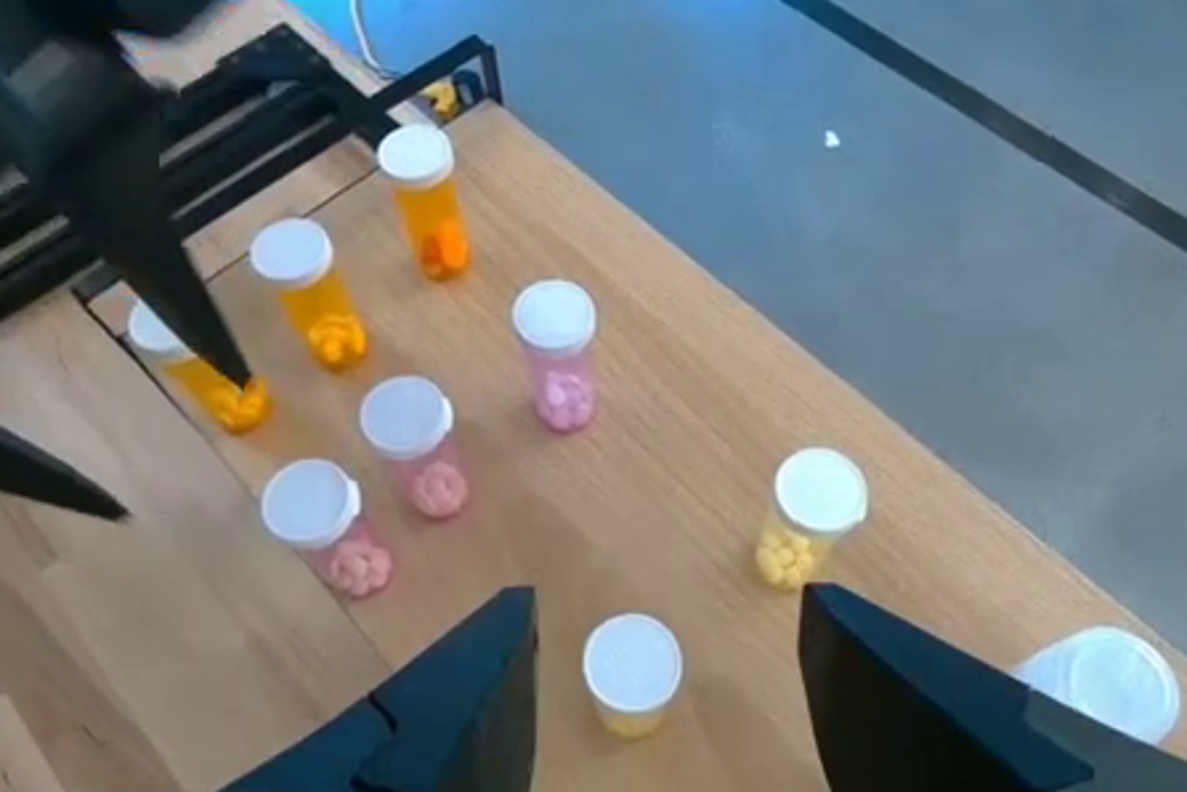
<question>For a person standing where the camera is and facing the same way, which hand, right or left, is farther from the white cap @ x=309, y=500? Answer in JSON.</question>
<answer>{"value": "right"}</answer>
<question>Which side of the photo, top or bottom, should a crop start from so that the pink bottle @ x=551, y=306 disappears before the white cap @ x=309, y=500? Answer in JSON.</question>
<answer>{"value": "top"}</answer>
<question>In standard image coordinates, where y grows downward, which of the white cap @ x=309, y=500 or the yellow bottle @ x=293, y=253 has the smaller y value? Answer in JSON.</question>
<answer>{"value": "the yellow bottle"}</answer>
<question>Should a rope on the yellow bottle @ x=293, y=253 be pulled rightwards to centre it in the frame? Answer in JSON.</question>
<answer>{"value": "yes"}</answer>
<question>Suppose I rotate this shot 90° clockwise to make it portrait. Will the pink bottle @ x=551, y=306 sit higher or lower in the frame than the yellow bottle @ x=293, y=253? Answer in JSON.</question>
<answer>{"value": "lower"}</answer>
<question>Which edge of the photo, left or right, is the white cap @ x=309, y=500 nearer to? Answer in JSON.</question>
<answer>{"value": "left"}</answer>
